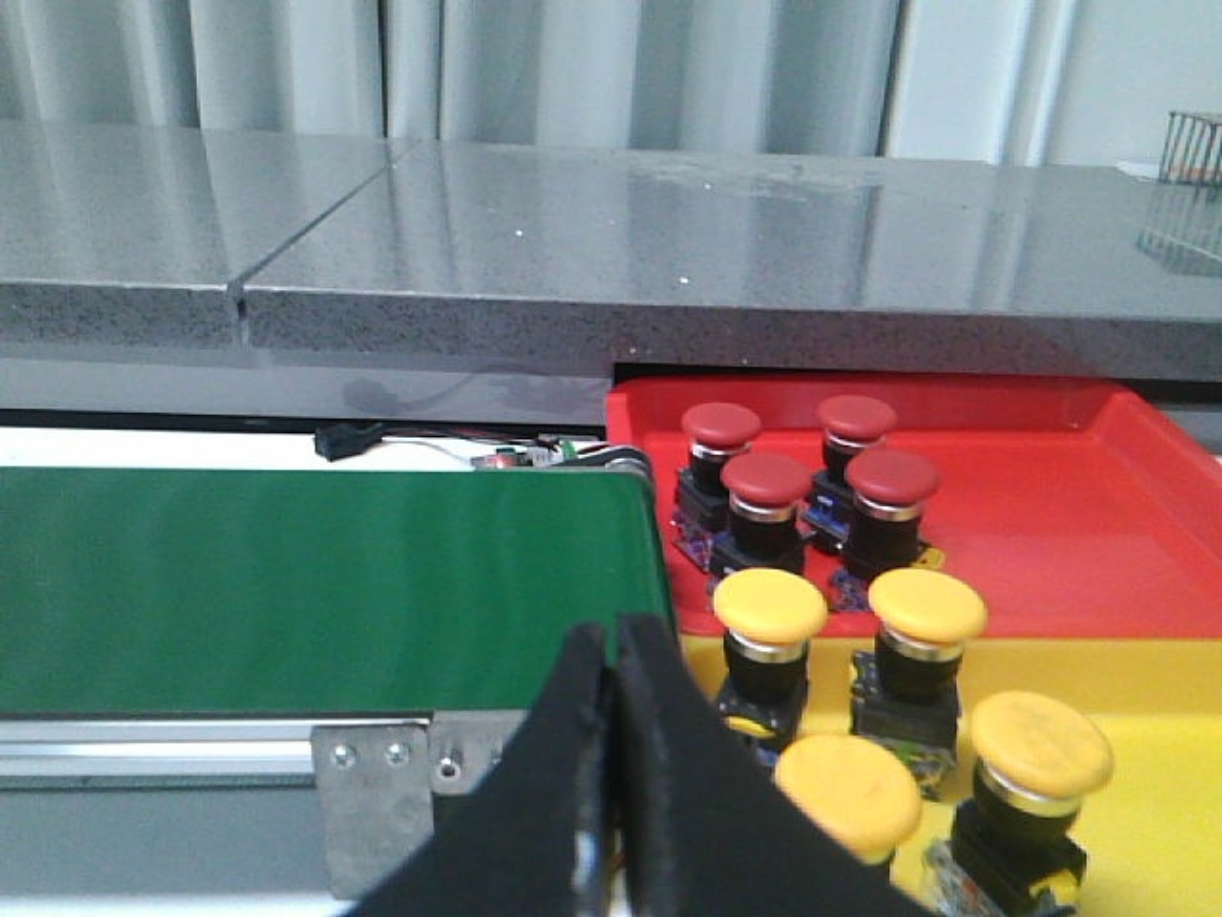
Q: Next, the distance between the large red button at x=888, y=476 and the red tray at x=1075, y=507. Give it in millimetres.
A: 194
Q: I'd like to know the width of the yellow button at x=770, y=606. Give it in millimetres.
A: 37
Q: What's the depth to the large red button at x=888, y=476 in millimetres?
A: 395
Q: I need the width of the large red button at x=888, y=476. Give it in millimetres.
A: 37
